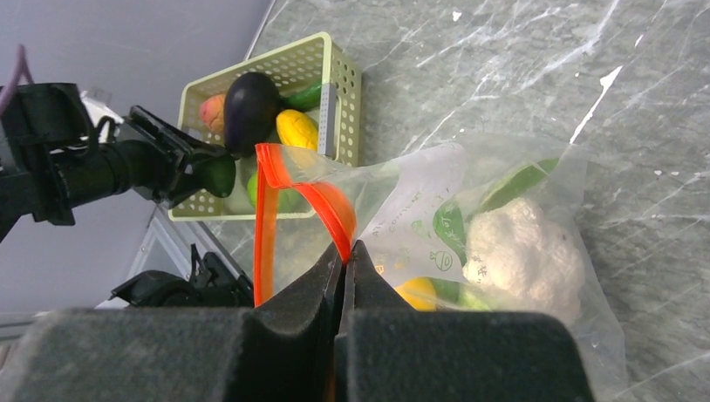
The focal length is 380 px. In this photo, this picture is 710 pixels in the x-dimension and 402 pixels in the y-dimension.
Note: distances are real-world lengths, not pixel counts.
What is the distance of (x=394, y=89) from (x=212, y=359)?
17.90 inches

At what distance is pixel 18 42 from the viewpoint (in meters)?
0.49

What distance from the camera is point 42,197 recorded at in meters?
0.34

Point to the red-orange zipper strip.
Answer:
(274, 178)

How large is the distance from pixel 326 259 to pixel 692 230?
1.027ft

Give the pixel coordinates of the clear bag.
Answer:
[405,187]

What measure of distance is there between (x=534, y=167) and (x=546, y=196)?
0.096 feet

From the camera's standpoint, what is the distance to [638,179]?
30.5 centimetres

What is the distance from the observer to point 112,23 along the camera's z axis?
54.0cm

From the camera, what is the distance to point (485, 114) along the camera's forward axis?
1.271 ft

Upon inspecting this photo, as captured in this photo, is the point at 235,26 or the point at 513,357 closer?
the point at 513,357

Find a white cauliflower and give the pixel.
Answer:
(522, 253)

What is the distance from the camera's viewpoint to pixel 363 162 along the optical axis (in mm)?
467

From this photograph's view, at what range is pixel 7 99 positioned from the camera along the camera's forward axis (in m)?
0.33

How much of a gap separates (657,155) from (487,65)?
177 mm

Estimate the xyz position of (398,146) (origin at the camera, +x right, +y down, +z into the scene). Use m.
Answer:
(0.051, -0.064, 0.442)

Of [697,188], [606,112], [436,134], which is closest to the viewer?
[697,188]

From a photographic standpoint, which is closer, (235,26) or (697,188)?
(697,188)

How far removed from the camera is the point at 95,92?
0.57 m

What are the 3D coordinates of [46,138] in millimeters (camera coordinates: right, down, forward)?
(-280, -57, 345)
